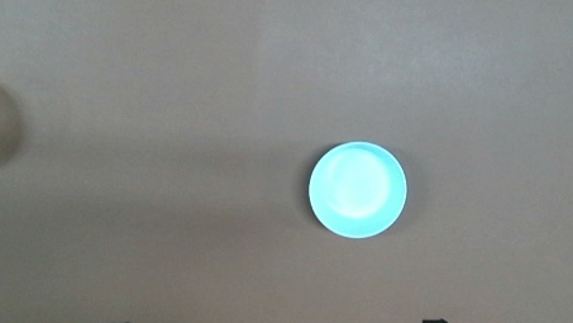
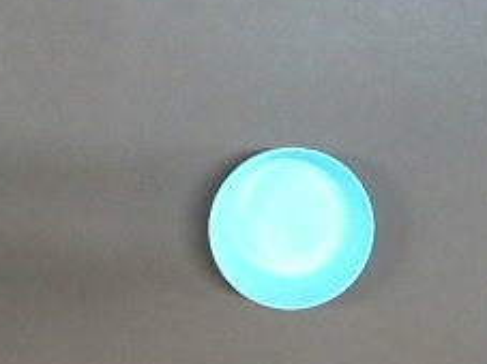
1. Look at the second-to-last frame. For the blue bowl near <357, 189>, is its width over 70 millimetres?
yes
